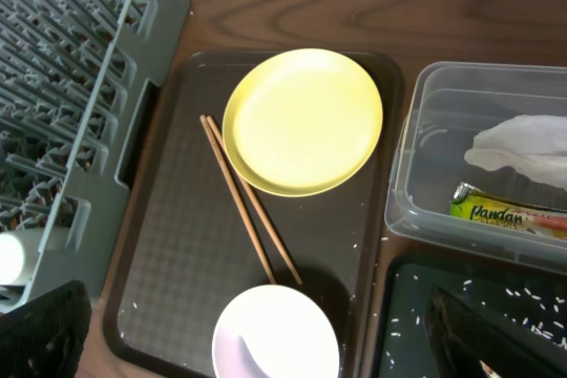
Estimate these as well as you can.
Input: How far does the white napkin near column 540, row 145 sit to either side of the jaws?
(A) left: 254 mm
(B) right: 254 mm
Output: B
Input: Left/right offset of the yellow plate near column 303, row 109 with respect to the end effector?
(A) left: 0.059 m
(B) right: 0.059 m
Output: B
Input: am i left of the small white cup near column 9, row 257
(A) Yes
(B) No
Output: B
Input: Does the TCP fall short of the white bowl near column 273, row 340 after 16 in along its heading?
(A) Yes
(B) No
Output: B
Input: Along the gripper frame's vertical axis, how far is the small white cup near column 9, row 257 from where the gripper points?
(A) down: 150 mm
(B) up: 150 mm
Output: A
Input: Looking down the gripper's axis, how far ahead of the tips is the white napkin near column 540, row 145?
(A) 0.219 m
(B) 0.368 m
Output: A
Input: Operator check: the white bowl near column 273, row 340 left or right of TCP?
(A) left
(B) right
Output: B
